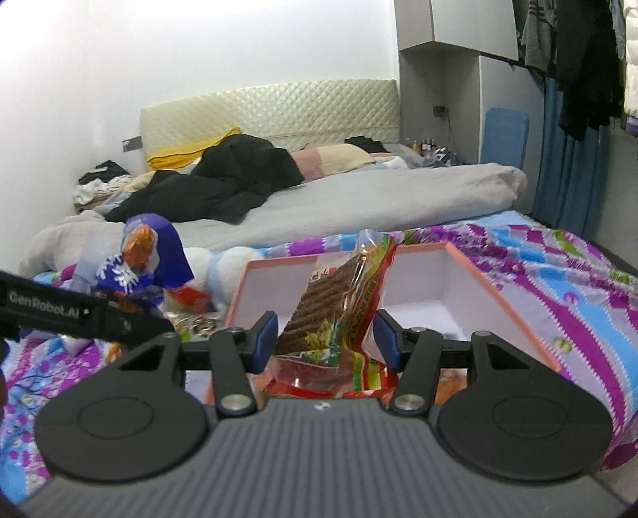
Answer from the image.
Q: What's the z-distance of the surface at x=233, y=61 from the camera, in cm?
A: About 170 cm.
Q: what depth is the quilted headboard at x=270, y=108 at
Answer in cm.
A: About 180 cm.
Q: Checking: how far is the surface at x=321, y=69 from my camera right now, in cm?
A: About 182 cm.
